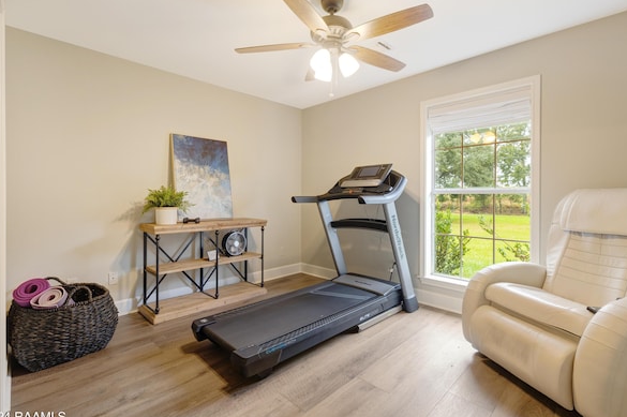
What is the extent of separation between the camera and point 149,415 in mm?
1604

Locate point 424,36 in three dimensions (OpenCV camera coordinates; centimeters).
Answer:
(93, -143, 248)

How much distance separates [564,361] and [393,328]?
4.20 ft

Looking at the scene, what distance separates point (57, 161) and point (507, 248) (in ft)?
13.7

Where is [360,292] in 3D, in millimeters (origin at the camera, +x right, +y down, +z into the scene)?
(473, 836, 2966)

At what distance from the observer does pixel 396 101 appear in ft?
11.3

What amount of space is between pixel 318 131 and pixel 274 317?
2812 millimetres

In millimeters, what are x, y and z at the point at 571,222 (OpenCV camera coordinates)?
(1867, 101, 2137)

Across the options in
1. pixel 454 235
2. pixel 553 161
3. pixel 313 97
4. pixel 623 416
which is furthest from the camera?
pixel 313 97

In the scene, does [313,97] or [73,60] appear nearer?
[73,60]

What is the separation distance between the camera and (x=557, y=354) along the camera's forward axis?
156 cm

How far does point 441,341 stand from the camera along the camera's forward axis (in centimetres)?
241

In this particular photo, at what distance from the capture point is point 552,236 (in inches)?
90.0

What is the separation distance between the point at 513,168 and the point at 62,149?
161 inches

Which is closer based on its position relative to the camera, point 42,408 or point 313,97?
point 42,408

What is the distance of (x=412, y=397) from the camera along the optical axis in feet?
5.72

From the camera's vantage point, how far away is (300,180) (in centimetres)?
460

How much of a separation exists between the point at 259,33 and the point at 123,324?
111 inches

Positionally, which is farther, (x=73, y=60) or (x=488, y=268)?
(x=73, y=60)

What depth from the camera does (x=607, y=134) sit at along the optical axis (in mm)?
2214

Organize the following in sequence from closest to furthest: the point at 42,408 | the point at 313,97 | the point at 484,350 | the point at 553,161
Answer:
the point at 42,408
the point at 484,350
the point at 553,161
the point at 313,97

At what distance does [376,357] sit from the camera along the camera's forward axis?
85.6 inches

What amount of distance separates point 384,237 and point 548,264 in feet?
5.34
